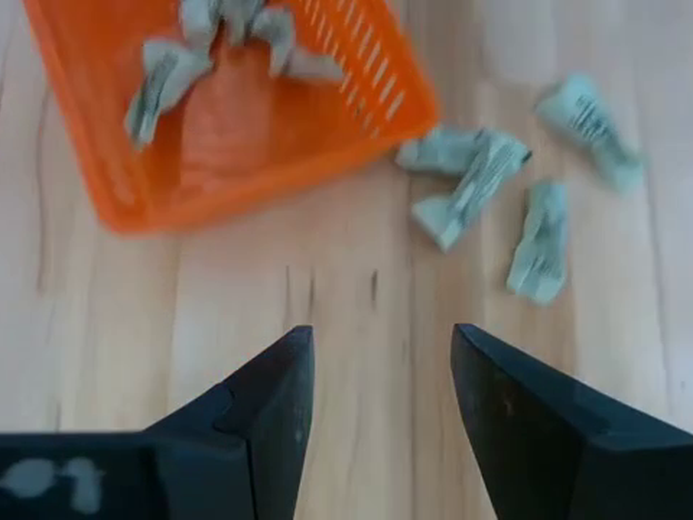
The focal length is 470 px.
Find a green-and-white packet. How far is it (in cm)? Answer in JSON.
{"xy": [571, 109], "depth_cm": 22.4}
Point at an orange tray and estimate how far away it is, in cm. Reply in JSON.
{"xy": [260, 136], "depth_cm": 20.5}
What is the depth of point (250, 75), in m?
0.209
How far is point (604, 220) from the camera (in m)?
0.225
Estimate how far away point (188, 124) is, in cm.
20.2
